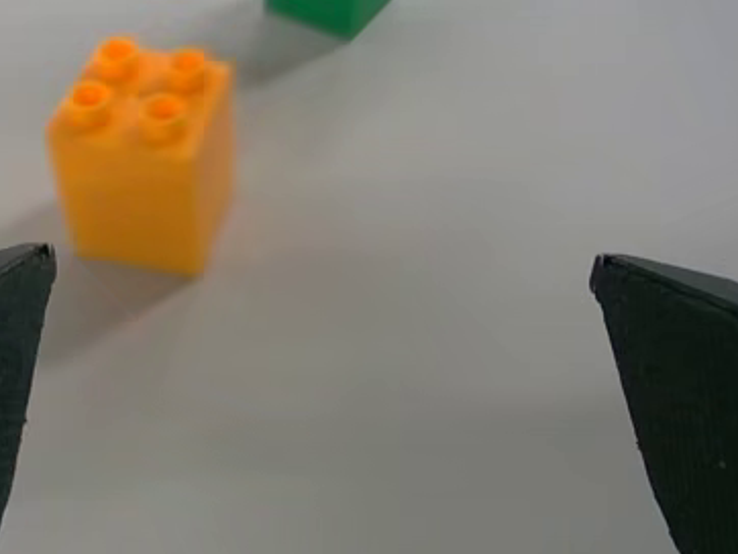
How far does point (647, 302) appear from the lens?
91mm

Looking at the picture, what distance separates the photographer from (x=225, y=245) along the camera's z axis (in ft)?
0.609

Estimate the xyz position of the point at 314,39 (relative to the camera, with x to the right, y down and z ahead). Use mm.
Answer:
(-16, -72, 241)

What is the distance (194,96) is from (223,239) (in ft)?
0.117

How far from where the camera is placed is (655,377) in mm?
90

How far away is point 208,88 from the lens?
0.550 feet

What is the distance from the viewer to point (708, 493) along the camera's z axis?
0.270 feet

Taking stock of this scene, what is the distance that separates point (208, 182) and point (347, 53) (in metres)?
0.081

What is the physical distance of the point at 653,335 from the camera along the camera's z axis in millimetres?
90

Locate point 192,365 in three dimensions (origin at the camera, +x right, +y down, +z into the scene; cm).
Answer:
(-3.6, 1.8, 16.4)

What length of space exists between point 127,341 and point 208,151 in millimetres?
44

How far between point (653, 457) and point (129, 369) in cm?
10.3

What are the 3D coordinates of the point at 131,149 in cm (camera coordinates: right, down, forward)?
(-4.8, -2.6, 15.9)

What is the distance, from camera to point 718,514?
80 millimetres

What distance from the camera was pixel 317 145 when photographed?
0.211m

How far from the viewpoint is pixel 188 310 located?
17.3 centimetres
